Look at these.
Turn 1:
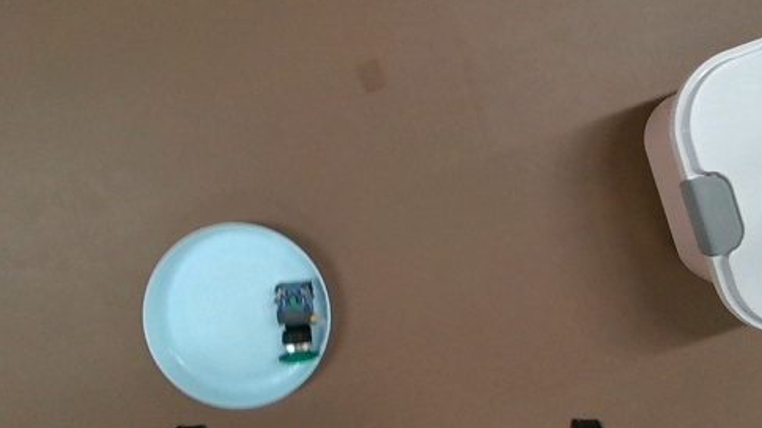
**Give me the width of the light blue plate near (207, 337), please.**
187 millimeters

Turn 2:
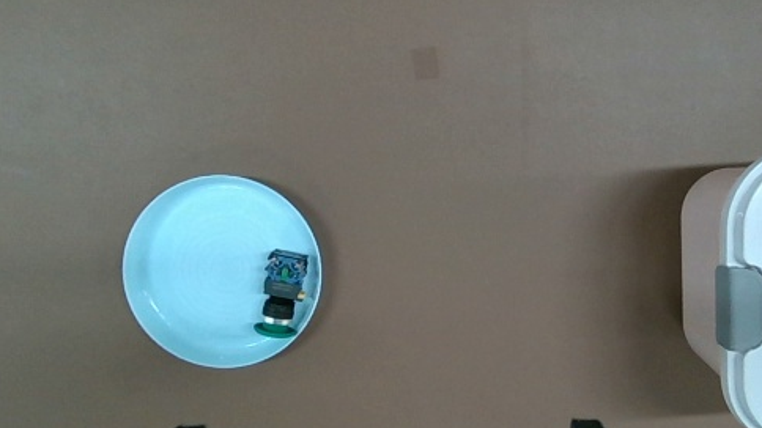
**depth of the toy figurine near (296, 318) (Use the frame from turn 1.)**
593 millimeters

